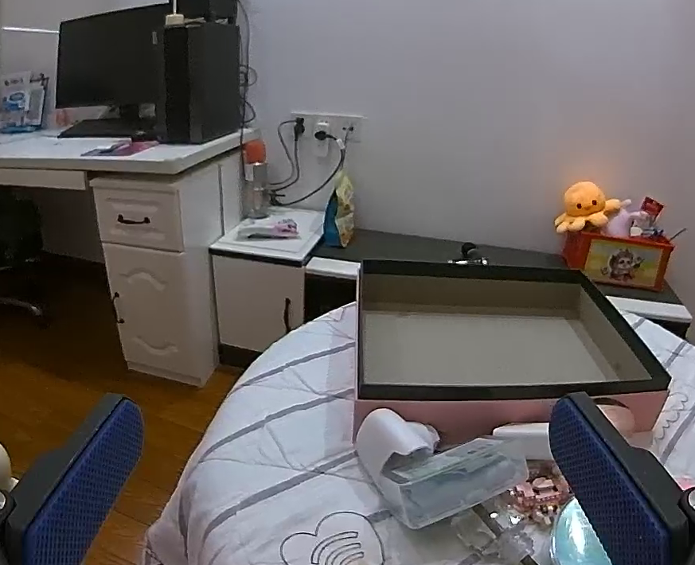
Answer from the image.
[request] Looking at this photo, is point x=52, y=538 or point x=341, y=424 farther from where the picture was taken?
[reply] point x=341, y=424
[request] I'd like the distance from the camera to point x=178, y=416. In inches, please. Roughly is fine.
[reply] 53
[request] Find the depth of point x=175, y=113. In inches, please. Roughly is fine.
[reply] 51
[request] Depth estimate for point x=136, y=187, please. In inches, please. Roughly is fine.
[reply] 47
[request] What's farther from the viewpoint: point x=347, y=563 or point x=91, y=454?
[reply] point x=347, y=563
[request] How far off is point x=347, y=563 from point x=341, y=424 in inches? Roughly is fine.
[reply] 5
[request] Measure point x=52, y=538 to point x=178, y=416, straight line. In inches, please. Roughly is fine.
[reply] 56
